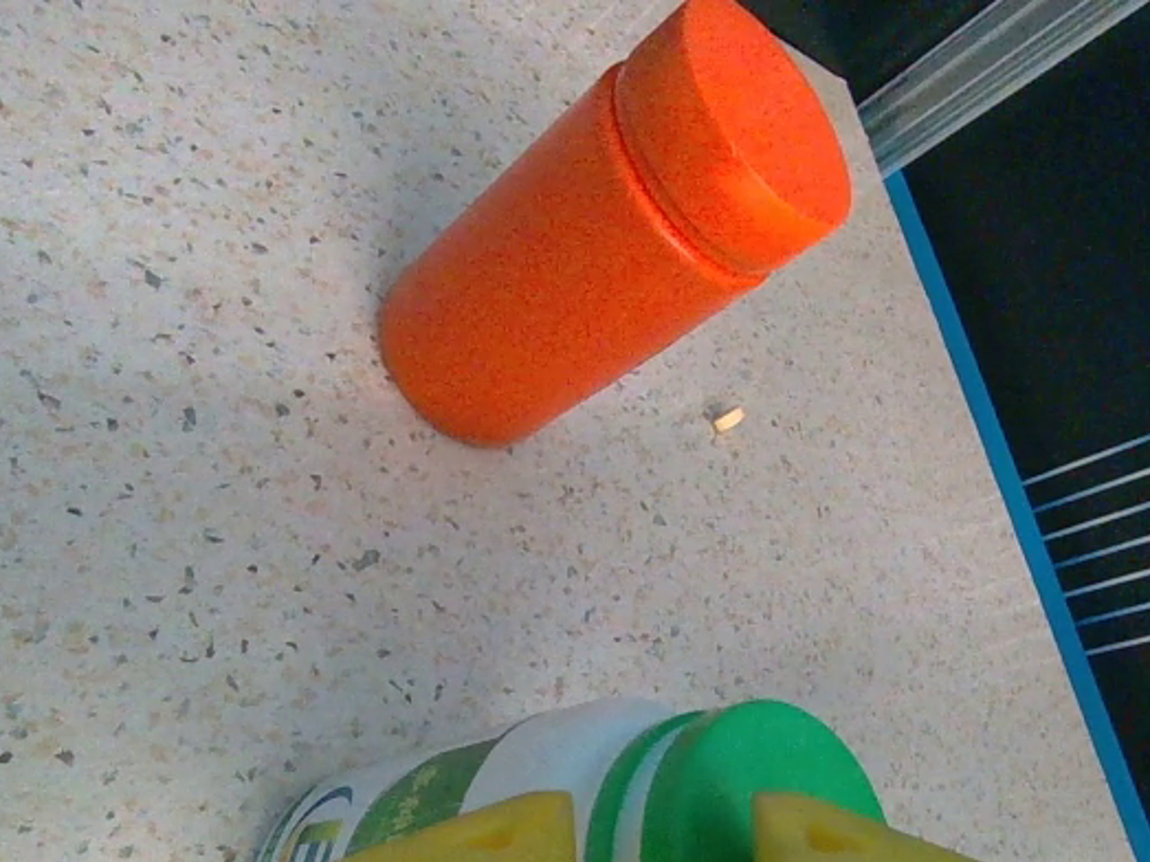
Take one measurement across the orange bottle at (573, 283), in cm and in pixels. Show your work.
Real span: about 11.6 cm
Edges: (426, 418), (804, 75)
Span in the image = sqrt((804 - 426)^2 + (418 - 75)^2) = 510 px
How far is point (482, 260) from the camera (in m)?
0.186
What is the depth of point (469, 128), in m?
0.268
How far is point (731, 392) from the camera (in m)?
0.323
